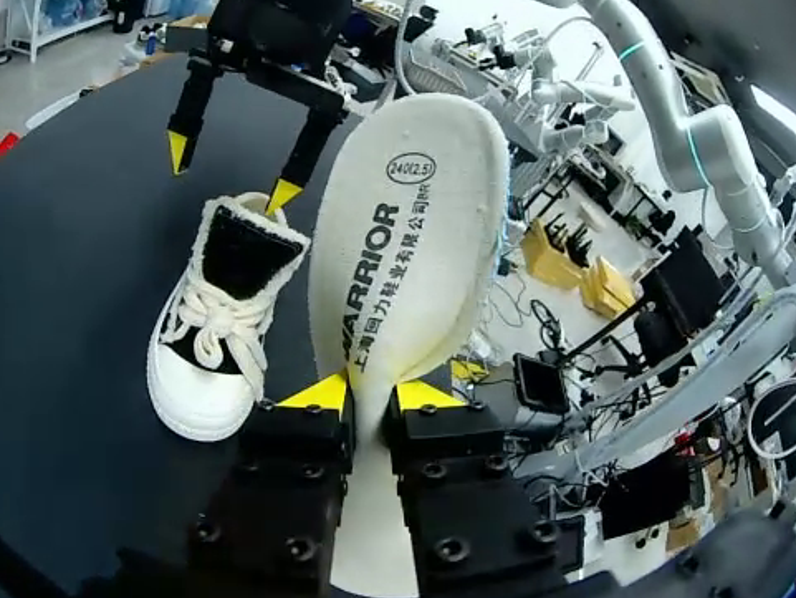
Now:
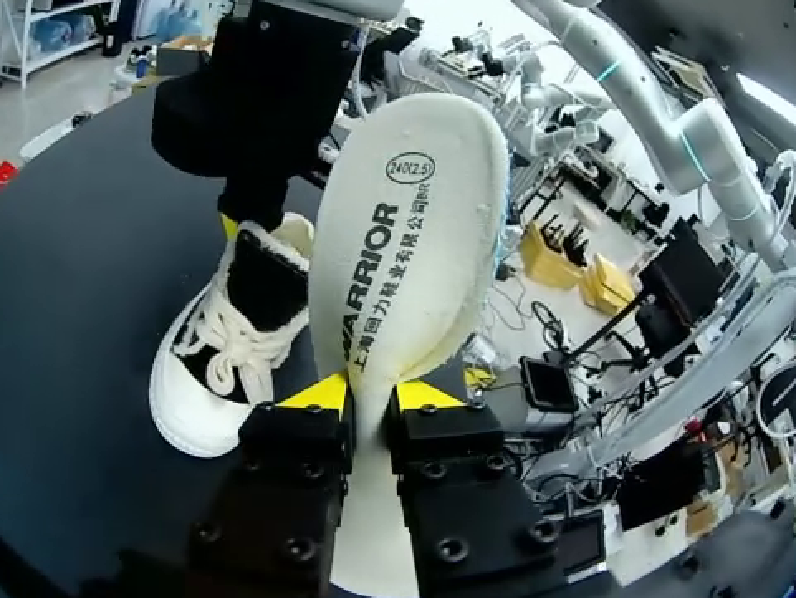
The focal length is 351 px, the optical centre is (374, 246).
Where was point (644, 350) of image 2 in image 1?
[640, 357]
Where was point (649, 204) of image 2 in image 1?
[655, 211]
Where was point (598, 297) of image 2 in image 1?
[597, 300]
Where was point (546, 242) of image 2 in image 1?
[550, 240]
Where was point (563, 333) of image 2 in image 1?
[560, 334]
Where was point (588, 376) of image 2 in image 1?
[581, 379]
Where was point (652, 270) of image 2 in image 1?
[654, 277]
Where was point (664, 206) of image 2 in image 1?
[670, 213]
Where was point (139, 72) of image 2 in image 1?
[149, 48]
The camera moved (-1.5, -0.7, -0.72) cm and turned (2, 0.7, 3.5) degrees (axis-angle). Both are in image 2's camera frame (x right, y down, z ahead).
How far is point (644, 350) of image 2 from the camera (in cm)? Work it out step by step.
Match in image 1: (640, 357)
Lens distortion: too large to triangulate
Estimated depth ≈ 174.9 cm
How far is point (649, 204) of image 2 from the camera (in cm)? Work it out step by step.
Match in image 1: (655, 211)
Lens distortion: too large to triangulate
Estimated depth ≈ 497.4 cm
